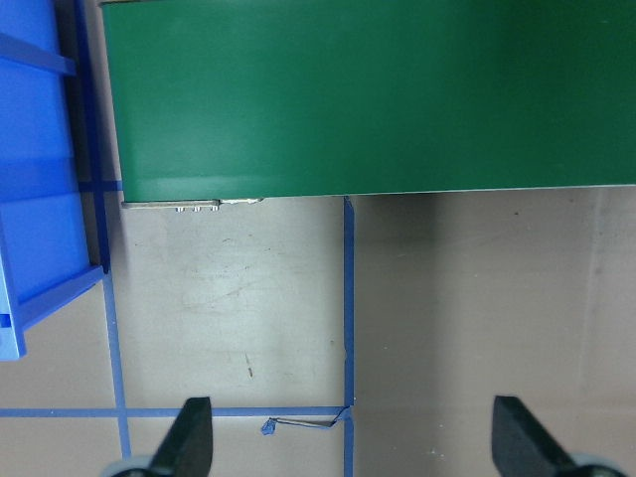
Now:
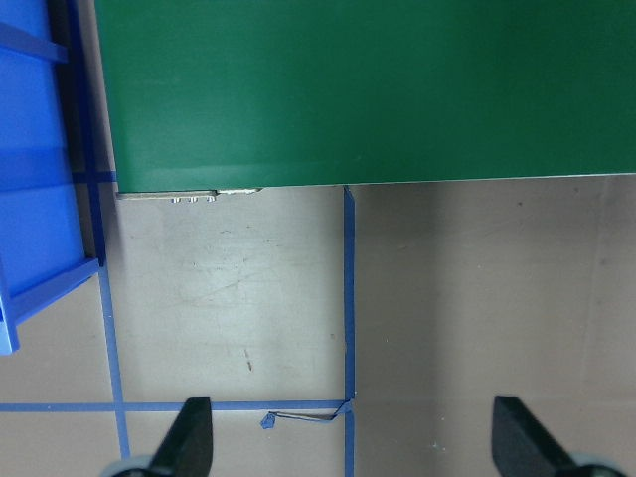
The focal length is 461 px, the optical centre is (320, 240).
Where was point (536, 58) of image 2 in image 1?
[530, 73]
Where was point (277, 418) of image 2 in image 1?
[278, 424]
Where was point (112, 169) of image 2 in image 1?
[118, 178]
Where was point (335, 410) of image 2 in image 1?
[334, 417]
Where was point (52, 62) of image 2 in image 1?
[60, 74]
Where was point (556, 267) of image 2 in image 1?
[552, 276]
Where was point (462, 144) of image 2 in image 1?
[459, 156]
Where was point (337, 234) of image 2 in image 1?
[337, 242]
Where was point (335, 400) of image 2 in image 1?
[334, 407]
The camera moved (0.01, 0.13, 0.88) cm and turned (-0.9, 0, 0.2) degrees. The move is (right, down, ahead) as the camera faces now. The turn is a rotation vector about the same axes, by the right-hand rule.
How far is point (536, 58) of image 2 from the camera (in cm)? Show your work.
In image 1: (530, 73)
Lens distortion: small
With the camera's turn undone = (530, 73) rotated by (0.9, 0, -0.2) degrees = (531, 64)
Shift in y = 64 - 58 = 6 px, too small to triangulate
Depth ≈ 34.3 cm
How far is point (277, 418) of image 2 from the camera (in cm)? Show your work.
In image 1: (278, 424)
Lens distortion: small
With the camera's turn undone = (278, 424) rotated by (0.9, 0, -0.2) degrees = (279, 416)
Shift in x = 279 - 277 = 2 px, too small to triangulate
Depth ≈ 48.1 cm
